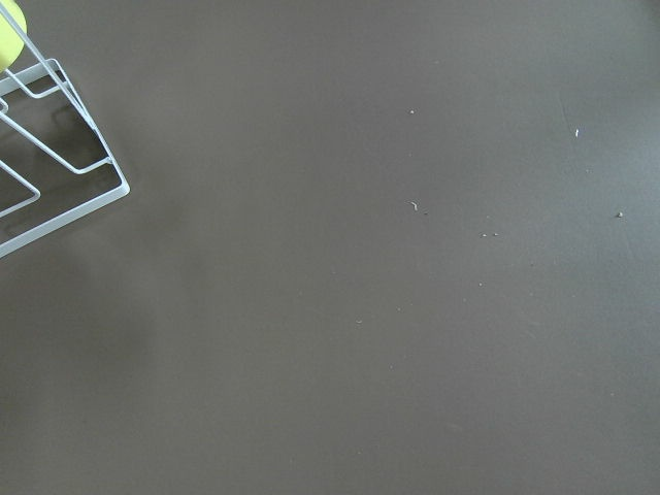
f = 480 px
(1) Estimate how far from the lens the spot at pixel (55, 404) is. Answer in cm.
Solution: The depth is 32.8 cm.
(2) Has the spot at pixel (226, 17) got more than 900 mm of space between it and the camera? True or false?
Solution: False.
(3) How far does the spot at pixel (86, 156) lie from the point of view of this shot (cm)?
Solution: Approximately 37.7 cm.
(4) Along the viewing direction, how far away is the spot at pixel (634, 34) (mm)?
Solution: It's 457 mm away.
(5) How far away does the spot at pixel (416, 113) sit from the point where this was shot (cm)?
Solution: Maybe 41.4 cm.
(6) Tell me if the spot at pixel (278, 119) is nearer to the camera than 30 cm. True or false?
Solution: False.
